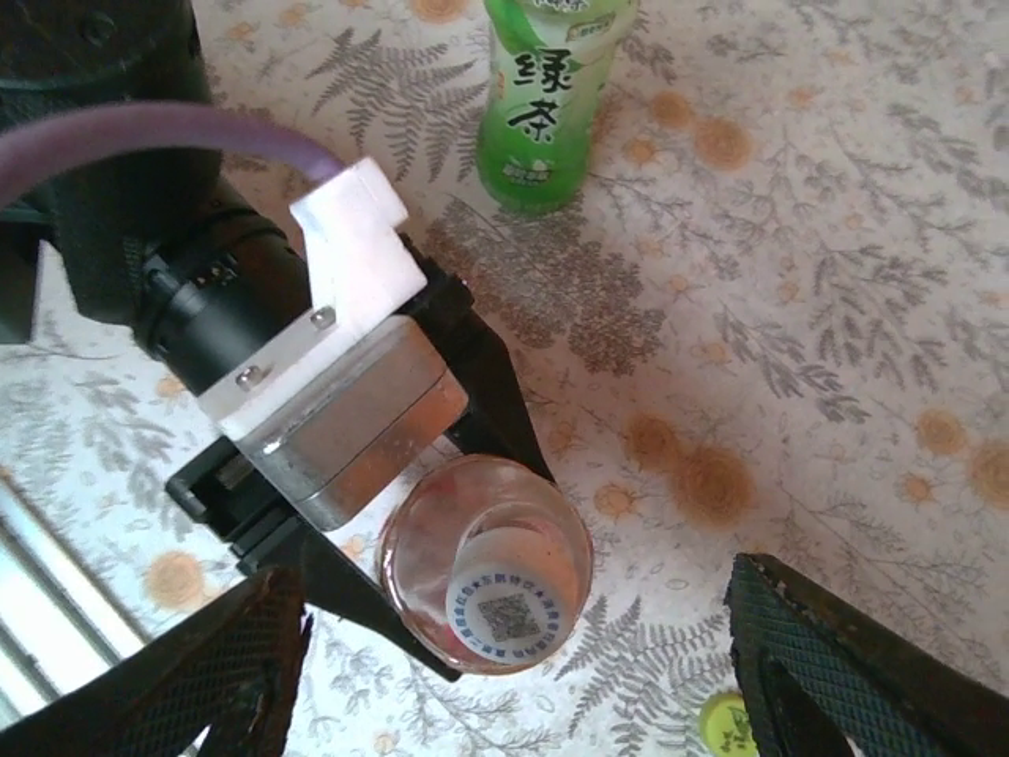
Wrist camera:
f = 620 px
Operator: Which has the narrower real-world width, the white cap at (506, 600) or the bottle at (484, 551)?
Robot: the white cap
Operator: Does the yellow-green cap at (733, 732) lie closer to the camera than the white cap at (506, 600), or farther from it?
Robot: farther
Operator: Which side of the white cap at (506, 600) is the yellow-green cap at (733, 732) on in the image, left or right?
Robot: right
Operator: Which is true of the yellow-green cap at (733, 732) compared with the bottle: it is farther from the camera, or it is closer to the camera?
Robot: farther
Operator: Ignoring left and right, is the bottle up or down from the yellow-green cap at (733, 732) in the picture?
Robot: up
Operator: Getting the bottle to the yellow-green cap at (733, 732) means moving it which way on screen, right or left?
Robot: right
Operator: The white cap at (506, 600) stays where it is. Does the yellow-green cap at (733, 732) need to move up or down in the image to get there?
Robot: up
